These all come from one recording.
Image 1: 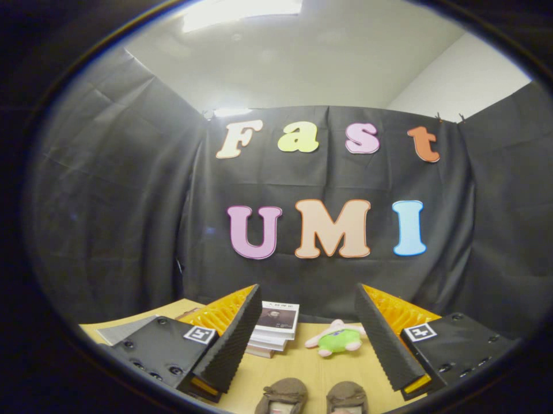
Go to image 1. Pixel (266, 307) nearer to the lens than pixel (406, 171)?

Yes

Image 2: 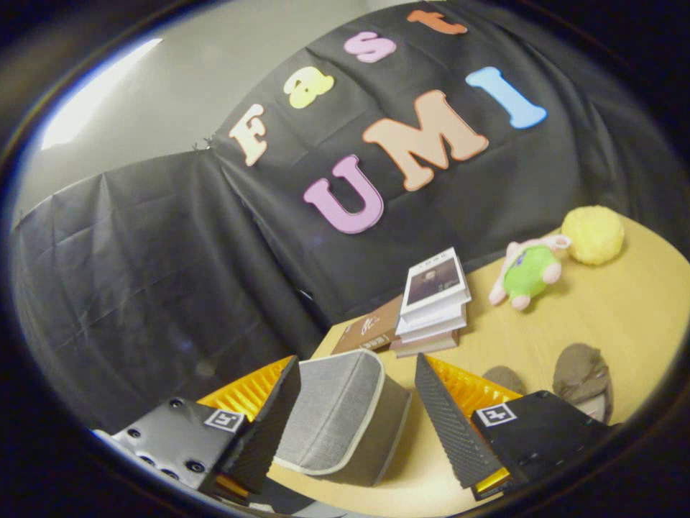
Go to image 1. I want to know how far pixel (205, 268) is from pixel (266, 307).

51.0 centimetres

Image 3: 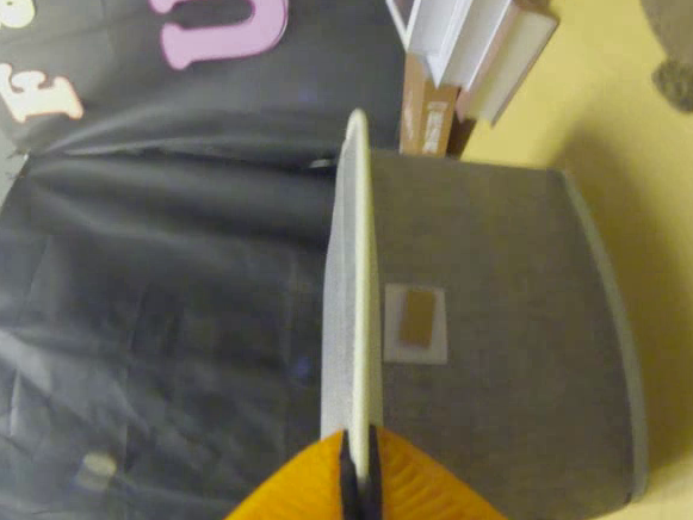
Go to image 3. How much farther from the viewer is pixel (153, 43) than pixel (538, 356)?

53.9 centimetres

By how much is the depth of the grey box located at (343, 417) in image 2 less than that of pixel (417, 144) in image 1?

58.0 centimetres

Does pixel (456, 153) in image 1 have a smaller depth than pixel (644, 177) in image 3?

No

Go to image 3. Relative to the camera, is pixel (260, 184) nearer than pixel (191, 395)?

No

